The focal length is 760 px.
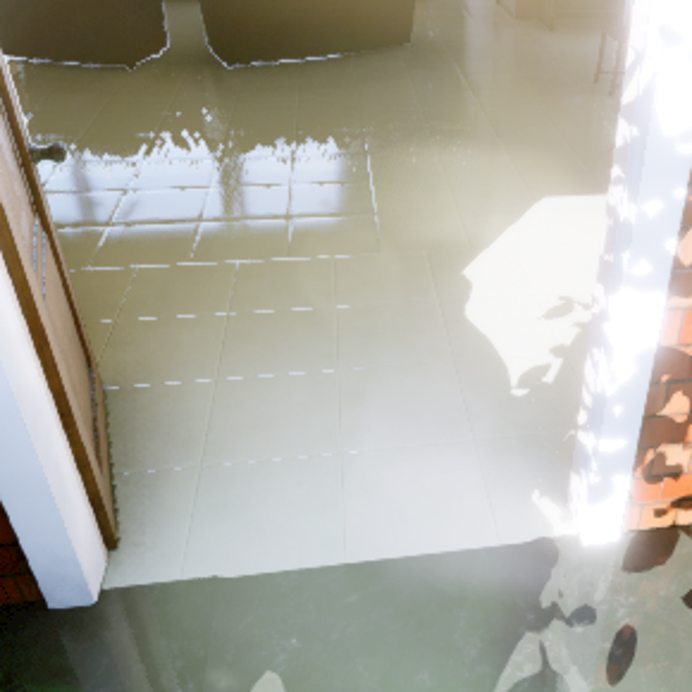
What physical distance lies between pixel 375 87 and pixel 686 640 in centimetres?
571

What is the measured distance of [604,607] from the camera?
7.29 ft

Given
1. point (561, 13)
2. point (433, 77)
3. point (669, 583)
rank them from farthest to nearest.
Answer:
point (561, 13) → point (433, 77) → point (669, 583)

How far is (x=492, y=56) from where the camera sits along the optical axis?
7.63 m

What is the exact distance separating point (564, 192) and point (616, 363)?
303 cm

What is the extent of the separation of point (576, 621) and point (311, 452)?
116 cm

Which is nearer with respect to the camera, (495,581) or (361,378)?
(495,581)

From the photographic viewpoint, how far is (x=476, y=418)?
9.82 ft

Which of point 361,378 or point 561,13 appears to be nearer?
point 361,378

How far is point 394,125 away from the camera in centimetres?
594

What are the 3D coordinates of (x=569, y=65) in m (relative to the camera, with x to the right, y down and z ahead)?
(2.24, -2.80, 7.29)

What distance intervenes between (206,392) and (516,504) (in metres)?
1.37

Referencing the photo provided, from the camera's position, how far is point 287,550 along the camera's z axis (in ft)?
8.34

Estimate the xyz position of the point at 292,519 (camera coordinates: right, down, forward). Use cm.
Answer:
(-16, 58, 265)

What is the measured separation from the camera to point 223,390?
3.28 m

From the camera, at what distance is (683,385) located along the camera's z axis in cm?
210

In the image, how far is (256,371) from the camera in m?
3.37

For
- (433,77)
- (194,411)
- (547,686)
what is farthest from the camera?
(433,77)

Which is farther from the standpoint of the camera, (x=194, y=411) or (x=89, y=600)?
(x=194, y=411)

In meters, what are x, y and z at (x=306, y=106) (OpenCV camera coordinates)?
(-0.27, -1.97, 6.39)

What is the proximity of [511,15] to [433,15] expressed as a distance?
98 cm

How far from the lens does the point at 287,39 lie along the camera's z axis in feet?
23.7

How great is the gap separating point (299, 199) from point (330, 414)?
2.12 m
